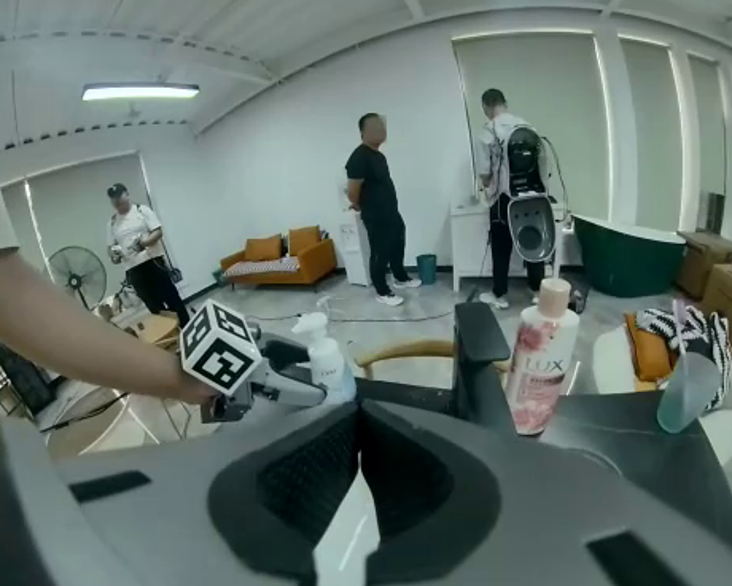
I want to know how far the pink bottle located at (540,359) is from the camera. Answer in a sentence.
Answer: I'd estimate 0.21 m.
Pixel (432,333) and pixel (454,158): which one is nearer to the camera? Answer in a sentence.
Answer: Pixel (432,333) is in front.
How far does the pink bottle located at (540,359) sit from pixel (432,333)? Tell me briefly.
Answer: 1.54 m
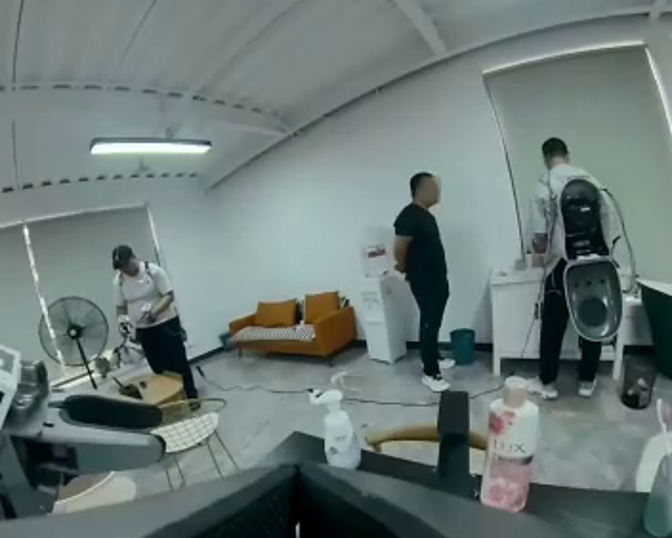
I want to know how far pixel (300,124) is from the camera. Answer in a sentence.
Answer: I'd estimate 3.02 m.
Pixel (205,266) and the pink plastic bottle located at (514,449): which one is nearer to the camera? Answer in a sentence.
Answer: The pink plastic bottle located at (514,449) is in front.
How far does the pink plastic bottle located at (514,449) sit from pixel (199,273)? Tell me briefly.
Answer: 4.37 m
